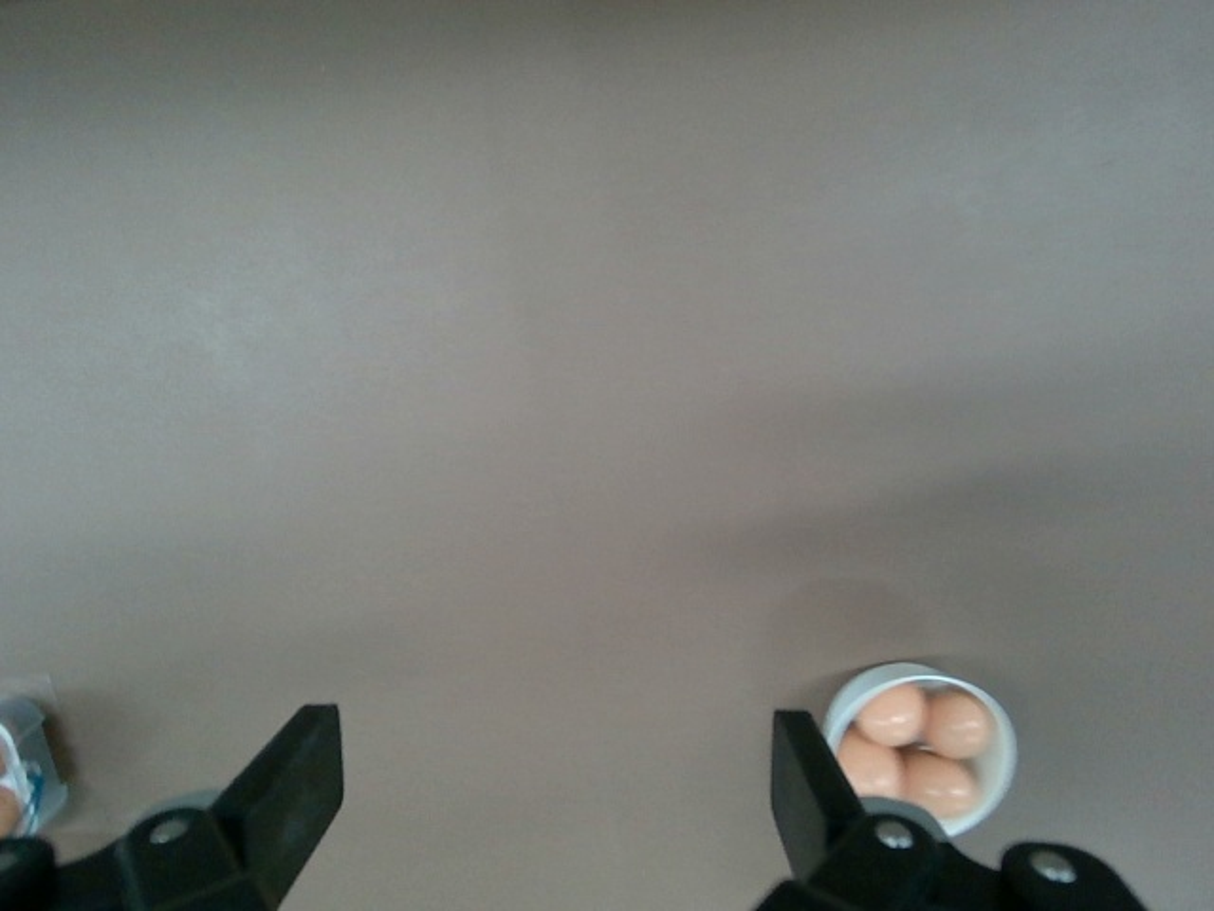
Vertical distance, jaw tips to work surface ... 32.6 cm.
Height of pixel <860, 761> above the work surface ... 4.5 cm.
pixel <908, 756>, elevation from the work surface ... 3.3 cm.
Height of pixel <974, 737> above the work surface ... 5.1 cm.
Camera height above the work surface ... 47.8 cm.
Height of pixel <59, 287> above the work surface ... 0.0 cm.
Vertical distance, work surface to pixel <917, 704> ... 4.4 cm.
